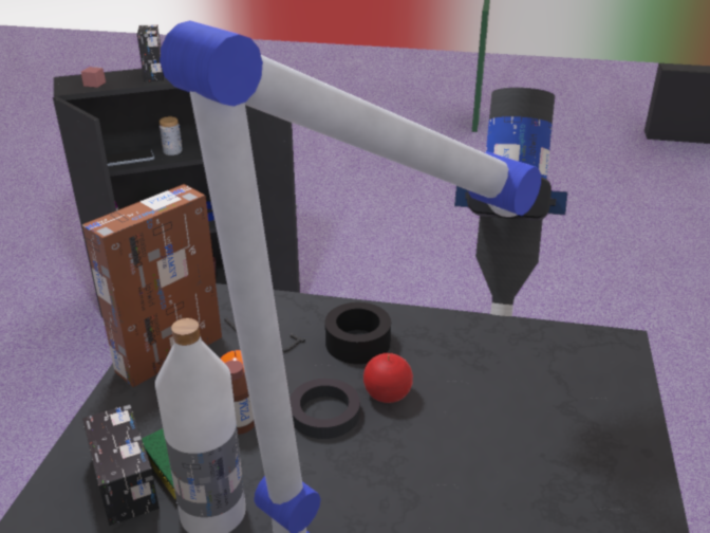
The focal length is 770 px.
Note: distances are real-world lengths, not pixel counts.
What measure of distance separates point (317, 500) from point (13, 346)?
2.044 m

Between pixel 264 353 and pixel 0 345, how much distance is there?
2.191 m

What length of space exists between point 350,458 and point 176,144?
1712 millimetres

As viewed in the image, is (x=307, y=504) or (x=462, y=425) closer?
(x=307, y=504)

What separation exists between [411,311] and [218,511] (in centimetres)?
57.2

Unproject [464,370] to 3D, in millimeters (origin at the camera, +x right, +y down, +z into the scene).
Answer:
(183, 174, 1279)

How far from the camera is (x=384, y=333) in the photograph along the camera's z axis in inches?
50.63

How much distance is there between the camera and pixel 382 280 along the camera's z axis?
9.642 ft

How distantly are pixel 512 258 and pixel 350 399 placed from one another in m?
0.344

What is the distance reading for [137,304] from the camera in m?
1.186

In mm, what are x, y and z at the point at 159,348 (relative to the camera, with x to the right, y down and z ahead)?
(-320, 134, 1254)

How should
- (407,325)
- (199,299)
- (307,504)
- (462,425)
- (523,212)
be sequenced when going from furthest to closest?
(407,325) > (199,299) > (462,425) > (307,504) > (523,212)

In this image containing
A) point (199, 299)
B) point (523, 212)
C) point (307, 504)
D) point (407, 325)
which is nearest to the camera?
point (523, 212)

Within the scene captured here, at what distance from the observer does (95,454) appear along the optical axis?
1.018 meters

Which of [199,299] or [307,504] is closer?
[307,504]

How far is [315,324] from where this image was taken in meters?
1.389

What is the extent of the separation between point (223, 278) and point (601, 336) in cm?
182.9

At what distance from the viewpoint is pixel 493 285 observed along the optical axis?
1.062 m

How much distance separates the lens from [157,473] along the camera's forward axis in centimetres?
108.2

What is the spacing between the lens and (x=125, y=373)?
124.6cm

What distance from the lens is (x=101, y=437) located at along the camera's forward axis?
104.4 cm

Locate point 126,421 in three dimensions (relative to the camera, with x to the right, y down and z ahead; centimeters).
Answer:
(-31.9, 21.6, 107.0)
